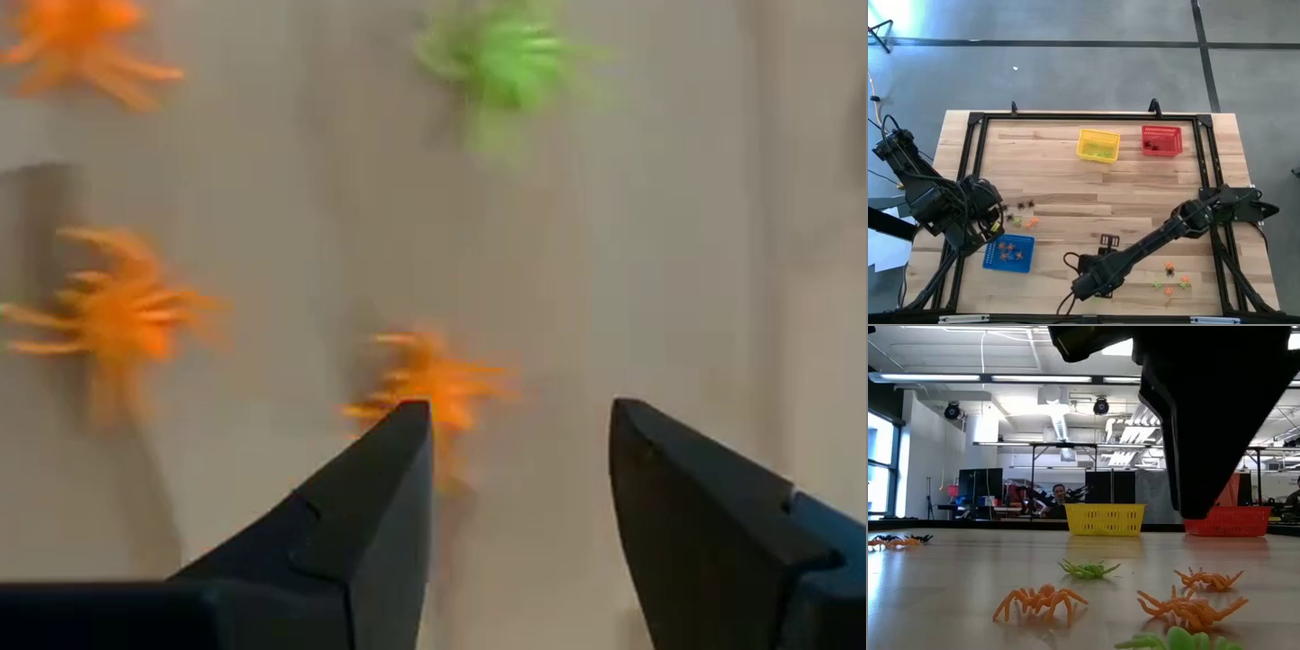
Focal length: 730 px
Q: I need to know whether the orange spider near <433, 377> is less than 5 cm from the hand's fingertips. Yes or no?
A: Yes
